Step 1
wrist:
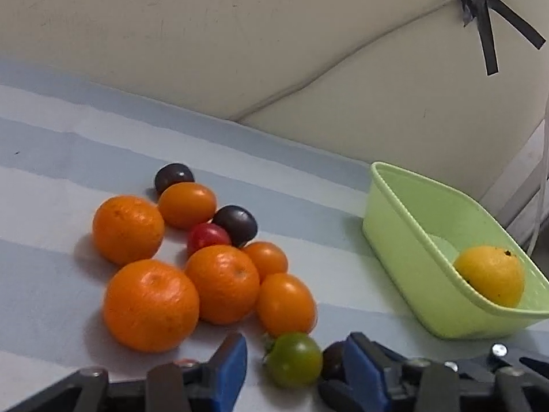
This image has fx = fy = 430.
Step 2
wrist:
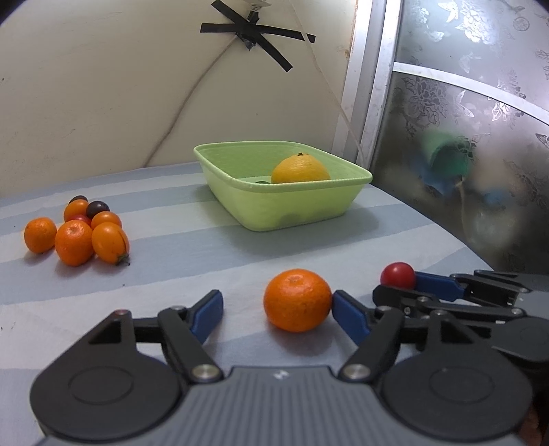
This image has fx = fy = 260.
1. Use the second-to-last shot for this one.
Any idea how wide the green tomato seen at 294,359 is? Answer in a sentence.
In reality, the green tomato seen at 294,359 is 0.027 m wide.
